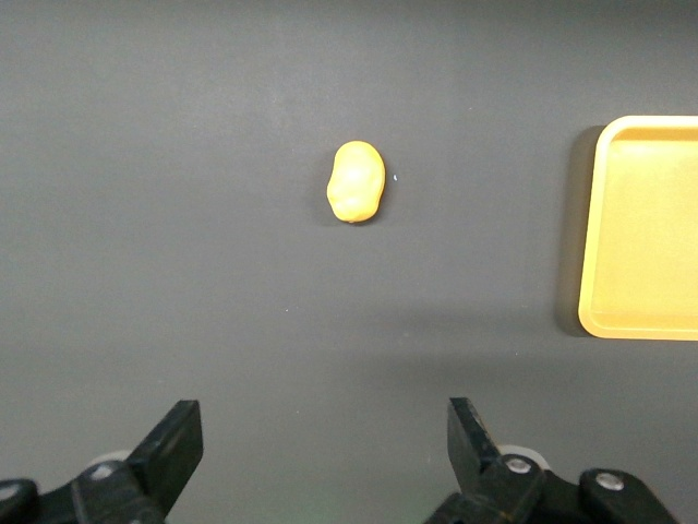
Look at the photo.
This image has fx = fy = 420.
**Question:** Distance of the tray @ x=596, y=217 from the lens?
A. 0.720 meters B. 0.236 meters C. 0.496 meters D. 0.342 meters
**Answer:** C.

**Question:** What's the as-the-crow-flies distance from point x=296, y=436 to the tray @ x=596, y=217?
A. 0.482 meters B. 0.338 meters
**Answer:** A.

**Question:** For this image, is the potato @ x=356, y=182 less than 1 meter away from the camera?
A. No B. Yes
**Answer:** B.

**Question:** How far into the scene is point x=544, y=452, counting from the camera?
A. 0.273 meters B. 0.060 meters C. 0.582 meters D. 0.128 meters
**Answer:** C.

**Question:** Calculate the distance from point x=53, y=137 to the potato @ x=356, y=182.
A. 0.396 meters B. 0.804 meters
**Answer:** A.

**Question:** How far away from the viewer does point x=621, y=257 sit?
A. 0.361 meters B. 0.527 meters
**Answer:** B.

**Question:** Distance of point x=329, y=20 relative to point x=621, y=257?
A. 0.212 meters B. 0.461 meters
**Answer:** B.

